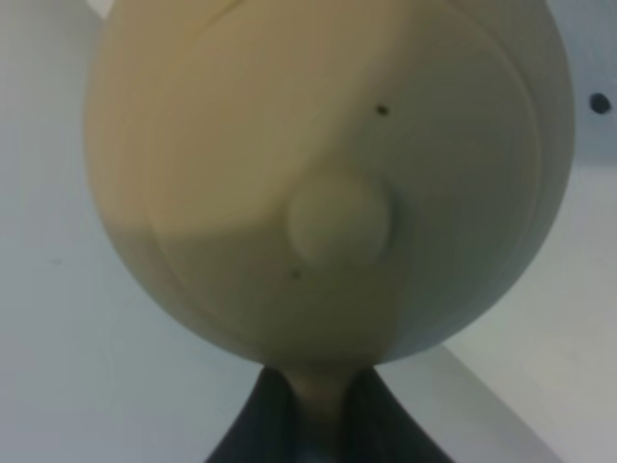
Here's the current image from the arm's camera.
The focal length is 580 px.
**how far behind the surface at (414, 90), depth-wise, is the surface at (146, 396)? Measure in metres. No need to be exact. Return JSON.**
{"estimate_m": 0.24}

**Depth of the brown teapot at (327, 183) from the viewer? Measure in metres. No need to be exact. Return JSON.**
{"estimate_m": 0.09}

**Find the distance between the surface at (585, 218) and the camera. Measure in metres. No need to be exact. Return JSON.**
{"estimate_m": 0.23}

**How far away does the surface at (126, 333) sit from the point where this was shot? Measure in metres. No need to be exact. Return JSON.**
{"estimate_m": 0.33}

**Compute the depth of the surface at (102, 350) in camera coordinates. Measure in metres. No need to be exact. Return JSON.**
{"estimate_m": 0.32}

